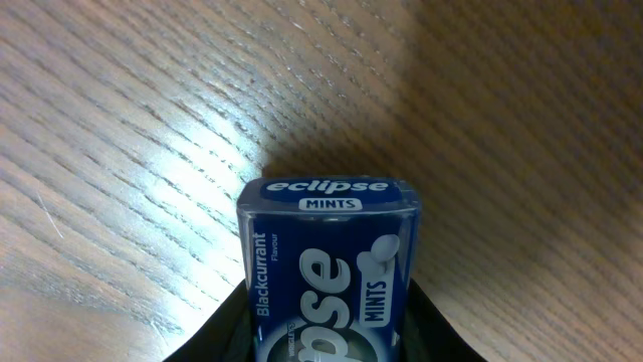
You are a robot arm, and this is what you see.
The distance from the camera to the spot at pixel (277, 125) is 8.2 cm.
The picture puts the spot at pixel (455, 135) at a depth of 8.3 cm.
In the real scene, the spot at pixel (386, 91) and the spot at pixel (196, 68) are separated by 4.6 cm, point to point.
